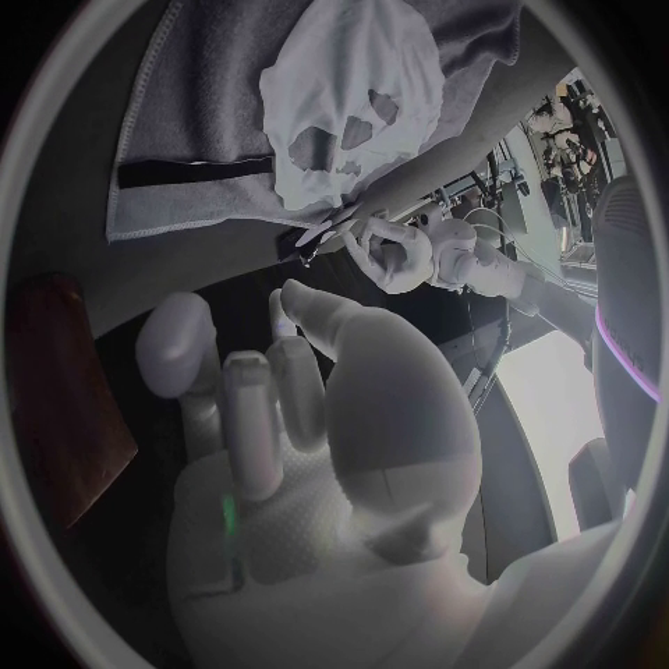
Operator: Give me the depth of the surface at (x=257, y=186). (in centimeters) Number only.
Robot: 13.4
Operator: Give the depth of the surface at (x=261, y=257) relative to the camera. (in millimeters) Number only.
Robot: 332
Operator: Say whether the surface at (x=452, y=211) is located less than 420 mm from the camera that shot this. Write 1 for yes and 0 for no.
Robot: 0
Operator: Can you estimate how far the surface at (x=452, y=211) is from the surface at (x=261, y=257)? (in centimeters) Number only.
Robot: 131.5
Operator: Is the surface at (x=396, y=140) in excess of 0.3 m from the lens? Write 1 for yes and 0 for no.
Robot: 0
